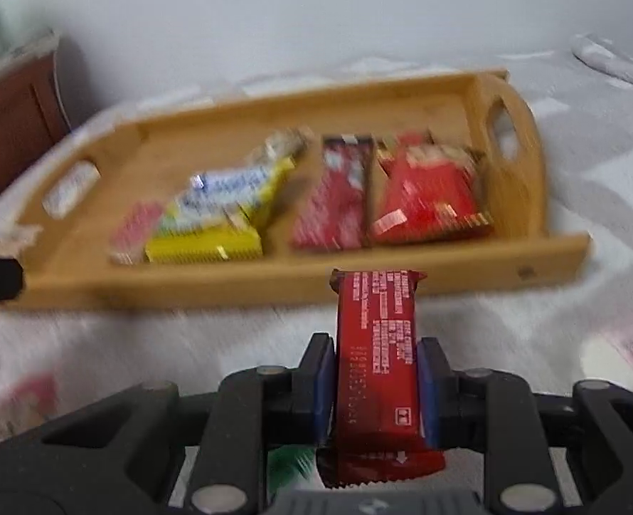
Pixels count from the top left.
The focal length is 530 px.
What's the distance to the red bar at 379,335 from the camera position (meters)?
I'd say 0.135 meters.

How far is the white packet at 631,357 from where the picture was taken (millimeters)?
Looks like 180 millimeters.

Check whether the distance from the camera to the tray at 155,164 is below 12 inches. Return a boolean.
False

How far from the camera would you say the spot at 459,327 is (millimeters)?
The depth is 237 millimeters.

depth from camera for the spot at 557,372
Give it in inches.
Close to 8.0 inches.

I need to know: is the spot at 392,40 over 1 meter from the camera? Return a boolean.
False

